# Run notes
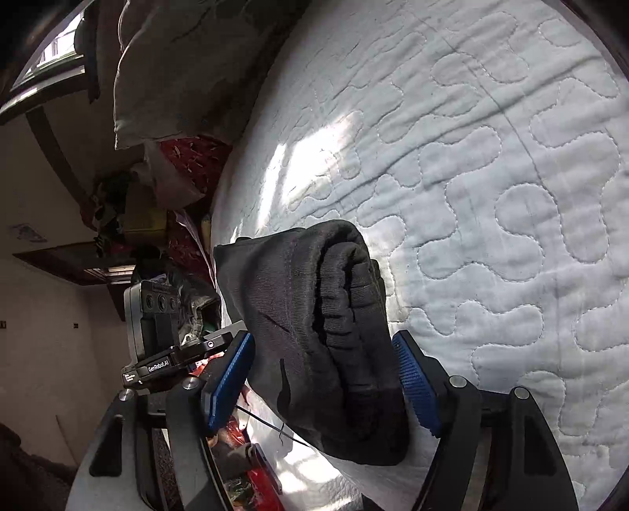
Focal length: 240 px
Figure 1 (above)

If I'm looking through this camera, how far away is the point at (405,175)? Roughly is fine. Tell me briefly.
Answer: The depth is 9 centimeters.
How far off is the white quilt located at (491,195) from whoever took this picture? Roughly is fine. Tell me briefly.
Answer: Depth: 6 centimeters.
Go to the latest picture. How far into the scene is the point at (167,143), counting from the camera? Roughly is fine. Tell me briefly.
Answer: I'd estimate 50 centimeters.
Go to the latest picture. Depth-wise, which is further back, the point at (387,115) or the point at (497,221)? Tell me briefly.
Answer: It's the point at (387,115).
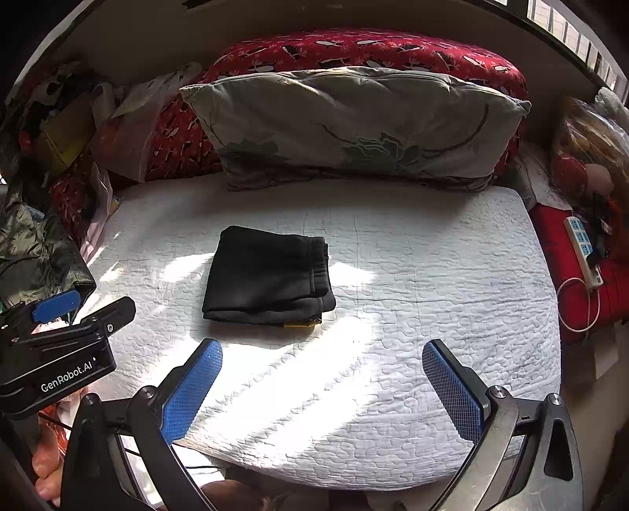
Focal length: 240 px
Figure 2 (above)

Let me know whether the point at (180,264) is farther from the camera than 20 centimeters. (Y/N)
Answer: Y
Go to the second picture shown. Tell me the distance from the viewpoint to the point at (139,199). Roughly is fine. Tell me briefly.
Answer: About 54 centimeters from the camera.
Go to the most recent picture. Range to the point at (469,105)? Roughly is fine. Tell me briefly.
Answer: Around 27 centimeters.
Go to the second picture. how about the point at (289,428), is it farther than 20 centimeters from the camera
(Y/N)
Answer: Y
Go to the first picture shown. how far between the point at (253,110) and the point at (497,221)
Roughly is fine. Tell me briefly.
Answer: The distance is about 37 centimeters.
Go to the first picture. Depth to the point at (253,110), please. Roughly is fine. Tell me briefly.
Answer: Close to 30 centimeters.
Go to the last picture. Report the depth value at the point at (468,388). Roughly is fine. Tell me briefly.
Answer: 7 centimeters, roughly.
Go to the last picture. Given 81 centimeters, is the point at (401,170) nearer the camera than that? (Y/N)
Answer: Y
